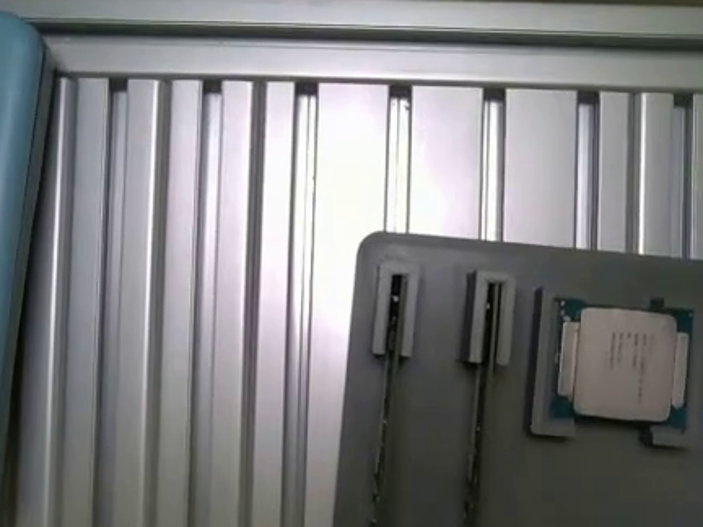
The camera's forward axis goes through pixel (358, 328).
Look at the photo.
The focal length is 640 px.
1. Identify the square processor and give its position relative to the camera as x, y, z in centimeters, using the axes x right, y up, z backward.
(10.1, -1.1, -24.5)
